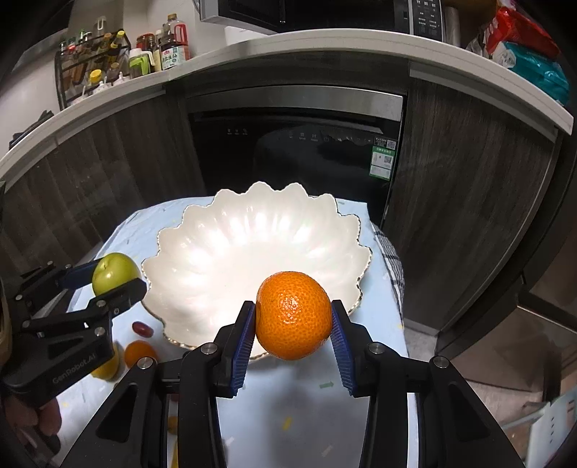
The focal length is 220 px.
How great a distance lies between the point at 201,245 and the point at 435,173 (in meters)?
0.434

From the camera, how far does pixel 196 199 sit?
0.465 meters

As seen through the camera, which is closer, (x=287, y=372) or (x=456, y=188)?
(x=287, y=372)

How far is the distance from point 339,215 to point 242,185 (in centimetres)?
41.7

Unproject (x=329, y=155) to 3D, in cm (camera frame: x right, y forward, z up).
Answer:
(8.0, 43.6, 19.5)

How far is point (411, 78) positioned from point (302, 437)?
511 mm

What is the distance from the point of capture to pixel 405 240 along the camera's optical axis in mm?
472

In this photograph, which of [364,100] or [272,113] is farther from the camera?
[272,113]

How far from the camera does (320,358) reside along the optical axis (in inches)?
8.55

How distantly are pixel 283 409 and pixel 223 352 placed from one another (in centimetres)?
16.5

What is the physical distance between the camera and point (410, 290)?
22.15 inches

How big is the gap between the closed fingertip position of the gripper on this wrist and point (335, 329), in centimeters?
3.9

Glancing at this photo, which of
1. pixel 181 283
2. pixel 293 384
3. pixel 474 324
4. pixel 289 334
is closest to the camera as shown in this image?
pixel 289 334

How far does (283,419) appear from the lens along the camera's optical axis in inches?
6.74

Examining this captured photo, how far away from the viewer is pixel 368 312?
0.250 meters

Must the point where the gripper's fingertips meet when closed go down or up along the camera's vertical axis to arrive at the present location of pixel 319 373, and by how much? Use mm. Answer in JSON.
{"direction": "down", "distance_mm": 94}

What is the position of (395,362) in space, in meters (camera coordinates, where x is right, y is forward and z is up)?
(0.035, 0.062, -0.039)

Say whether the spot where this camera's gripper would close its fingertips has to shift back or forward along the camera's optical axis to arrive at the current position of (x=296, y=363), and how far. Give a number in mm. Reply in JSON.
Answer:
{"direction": "forward", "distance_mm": 86}

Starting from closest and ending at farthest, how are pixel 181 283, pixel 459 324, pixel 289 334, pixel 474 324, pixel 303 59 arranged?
pixel 289 334 < pixel 181 283 < pixel 303 59 < pixel 474 324 < pixel 459 324

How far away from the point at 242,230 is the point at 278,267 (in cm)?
9.5

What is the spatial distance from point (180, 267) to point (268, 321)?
24.9 cm

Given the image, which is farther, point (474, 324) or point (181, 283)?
point (474, 324)

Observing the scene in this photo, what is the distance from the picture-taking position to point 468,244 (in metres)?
0.377

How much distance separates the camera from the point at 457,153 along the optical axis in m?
0.287

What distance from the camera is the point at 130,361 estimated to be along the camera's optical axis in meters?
0.182

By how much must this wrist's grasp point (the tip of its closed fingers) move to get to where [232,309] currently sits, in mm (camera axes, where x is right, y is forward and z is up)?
(-76, 134, -40)

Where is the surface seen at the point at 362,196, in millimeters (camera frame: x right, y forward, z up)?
(154, 461, 113)
